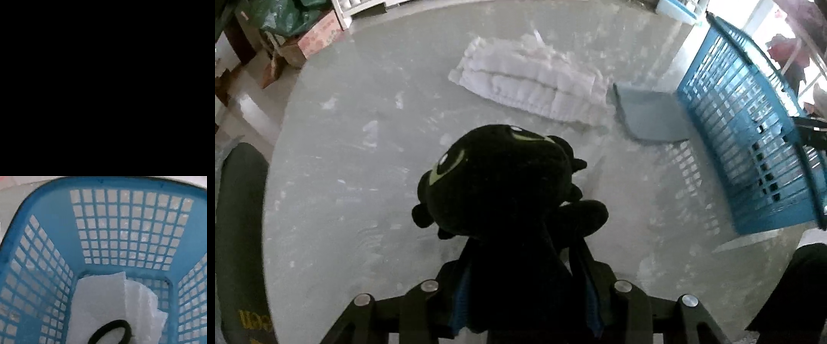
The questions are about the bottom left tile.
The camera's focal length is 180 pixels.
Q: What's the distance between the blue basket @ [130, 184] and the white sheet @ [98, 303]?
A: 0.120 m
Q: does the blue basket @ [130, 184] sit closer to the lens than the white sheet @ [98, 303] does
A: yes
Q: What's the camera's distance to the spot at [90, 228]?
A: 0.189 m
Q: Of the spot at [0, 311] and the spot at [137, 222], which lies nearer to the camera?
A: the spot at [0, 311]
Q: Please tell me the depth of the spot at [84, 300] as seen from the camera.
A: 0.188 m
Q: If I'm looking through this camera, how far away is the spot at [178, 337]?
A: 0.177 m
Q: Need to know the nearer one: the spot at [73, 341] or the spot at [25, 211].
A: the spot at [25, 211]
